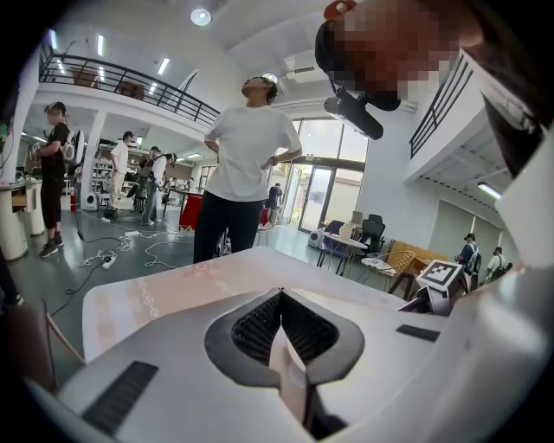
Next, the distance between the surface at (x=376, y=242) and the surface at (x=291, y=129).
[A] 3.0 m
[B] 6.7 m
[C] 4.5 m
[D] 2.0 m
[A]
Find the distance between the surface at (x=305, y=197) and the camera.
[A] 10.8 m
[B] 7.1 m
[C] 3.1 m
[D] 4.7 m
[D]
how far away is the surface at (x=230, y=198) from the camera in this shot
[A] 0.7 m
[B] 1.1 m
[A]
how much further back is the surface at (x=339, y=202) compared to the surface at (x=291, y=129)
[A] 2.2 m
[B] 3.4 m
[B]
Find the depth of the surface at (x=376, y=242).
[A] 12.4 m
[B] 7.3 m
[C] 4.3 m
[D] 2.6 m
[D]
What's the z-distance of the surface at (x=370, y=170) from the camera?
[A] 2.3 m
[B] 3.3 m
[B]
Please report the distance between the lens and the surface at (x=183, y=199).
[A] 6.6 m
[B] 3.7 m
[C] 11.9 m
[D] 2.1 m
[D]
